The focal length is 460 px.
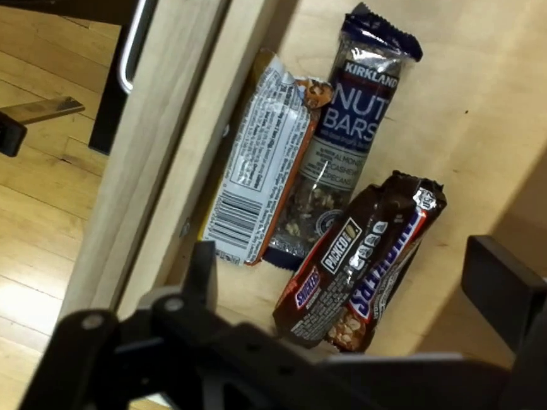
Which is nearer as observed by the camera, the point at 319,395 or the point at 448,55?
the point at 319,395

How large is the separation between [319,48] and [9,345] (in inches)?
49.34

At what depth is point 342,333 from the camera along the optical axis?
28.4 centimetres

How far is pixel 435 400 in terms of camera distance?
0.278 ft

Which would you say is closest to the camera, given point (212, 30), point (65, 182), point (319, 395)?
point (319, 395)

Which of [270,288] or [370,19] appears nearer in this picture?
[370,19]

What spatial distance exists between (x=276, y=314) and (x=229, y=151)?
10.1 centimetres

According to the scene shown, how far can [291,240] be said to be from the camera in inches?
11.45

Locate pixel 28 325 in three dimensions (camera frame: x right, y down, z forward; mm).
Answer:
(-632, 309, 1160)

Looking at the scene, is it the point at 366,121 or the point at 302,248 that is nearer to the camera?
the point at 366,121

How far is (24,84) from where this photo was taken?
38.19 inches

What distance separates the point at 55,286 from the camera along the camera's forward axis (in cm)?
112.2

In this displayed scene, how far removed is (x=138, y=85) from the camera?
0.168 metres

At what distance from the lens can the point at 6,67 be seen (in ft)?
3.148

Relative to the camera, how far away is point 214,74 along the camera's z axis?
180 mm

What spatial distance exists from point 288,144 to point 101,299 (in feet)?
0.409

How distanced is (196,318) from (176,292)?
2.0cm

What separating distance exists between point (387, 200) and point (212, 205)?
0.328 feet

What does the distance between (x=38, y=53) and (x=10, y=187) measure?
316 mm

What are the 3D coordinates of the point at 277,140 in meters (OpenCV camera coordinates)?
(0.002, -0.035, 0.253)

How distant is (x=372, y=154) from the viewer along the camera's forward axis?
282 mm

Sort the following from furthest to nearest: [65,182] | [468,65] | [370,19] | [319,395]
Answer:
[65,182] > [468,65] > [370,19] > [319,395]

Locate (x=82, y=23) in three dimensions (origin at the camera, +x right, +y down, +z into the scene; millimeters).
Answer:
(-391, -373, 928)
